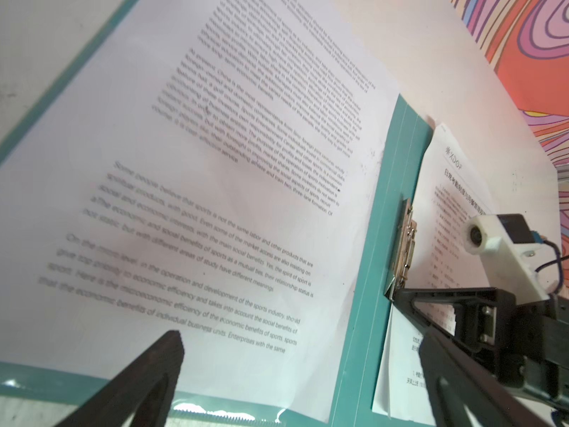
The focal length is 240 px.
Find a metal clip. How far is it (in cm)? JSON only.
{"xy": [405, 239], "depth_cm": 24.4}
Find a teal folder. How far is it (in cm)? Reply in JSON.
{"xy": [350, 406], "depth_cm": 18.8}
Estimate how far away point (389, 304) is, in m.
0.23
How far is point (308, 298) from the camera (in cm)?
17.7
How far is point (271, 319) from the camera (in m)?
0.16
